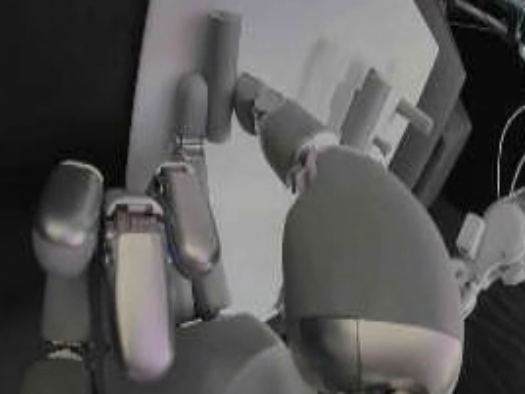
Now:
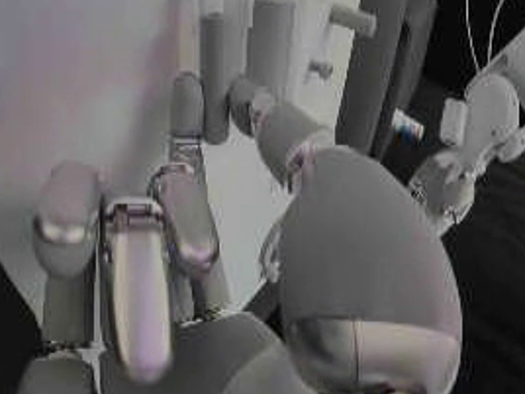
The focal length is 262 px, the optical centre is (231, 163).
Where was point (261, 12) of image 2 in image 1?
[371, 82]
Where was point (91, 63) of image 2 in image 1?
[263, 56]
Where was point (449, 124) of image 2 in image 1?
[466, 234]
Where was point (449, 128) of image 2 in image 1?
[466, 237]
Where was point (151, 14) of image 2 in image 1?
[306, 46]
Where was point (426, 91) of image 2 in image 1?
[443, 209]
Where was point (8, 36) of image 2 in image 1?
out of view
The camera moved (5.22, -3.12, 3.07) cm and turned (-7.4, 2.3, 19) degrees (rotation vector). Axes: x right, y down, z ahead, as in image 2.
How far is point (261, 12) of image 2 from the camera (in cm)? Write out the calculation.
In image 1: (371, 82)
Lens distortion: too large to triangulate
Depth ≈ 13.0 cm
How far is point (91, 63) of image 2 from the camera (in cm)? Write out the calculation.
In image 1: (263, 56)
Lens distortion: too large to triangulate
Depth ≈ 9.8 cm
